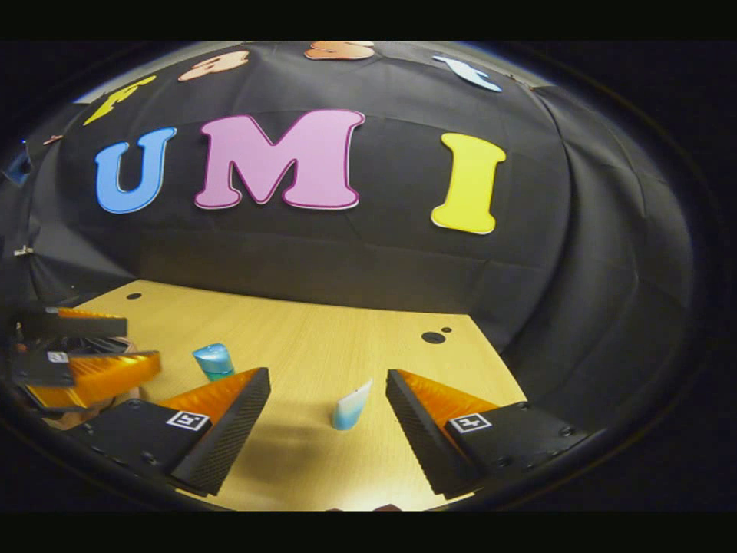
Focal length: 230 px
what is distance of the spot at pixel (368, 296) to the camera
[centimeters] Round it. 60 centimeters
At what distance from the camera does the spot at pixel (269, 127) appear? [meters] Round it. 0.37 meters
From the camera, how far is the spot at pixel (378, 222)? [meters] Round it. 0.51 meters
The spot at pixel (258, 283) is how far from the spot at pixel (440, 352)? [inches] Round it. 19 inches
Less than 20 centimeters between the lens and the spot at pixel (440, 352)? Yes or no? no
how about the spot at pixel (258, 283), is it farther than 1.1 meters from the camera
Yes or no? no
